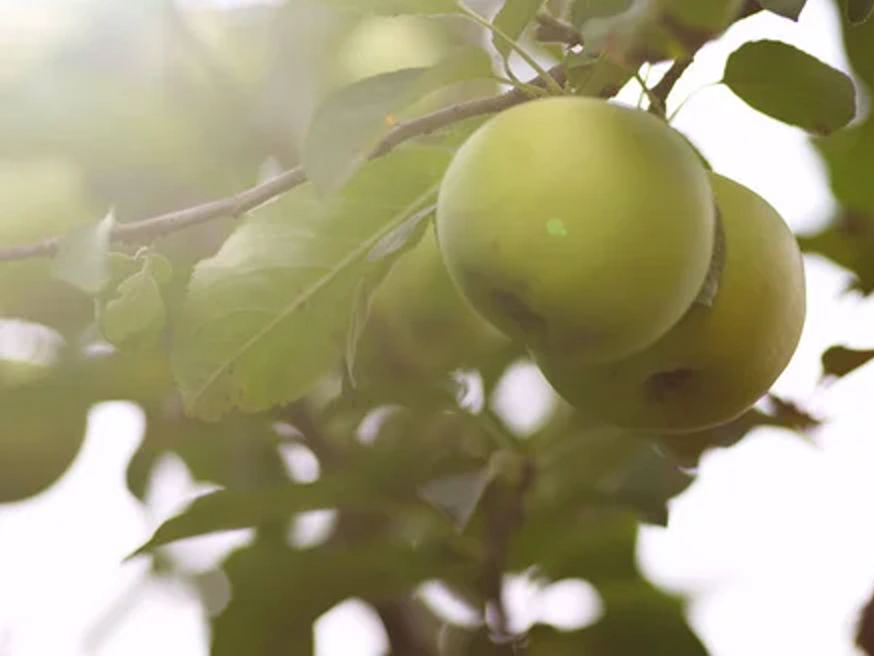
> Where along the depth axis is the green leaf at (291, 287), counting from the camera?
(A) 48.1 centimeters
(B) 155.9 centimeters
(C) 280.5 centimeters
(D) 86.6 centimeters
A
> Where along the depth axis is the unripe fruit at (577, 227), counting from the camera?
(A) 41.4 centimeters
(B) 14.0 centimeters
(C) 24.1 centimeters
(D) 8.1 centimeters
A
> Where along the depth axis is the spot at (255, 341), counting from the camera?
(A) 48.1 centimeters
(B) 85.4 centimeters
A
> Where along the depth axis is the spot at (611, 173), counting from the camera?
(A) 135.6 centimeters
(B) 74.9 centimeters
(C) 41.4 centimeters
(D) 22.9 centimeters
C
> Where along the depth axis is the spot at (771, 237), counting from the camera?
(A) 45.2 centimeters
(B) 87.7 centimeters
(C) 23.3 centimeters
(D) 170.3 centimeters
A
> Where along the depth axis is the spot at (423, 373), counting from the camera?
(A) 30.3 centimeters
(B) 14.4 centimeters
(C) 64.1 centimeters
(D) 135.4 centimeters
C
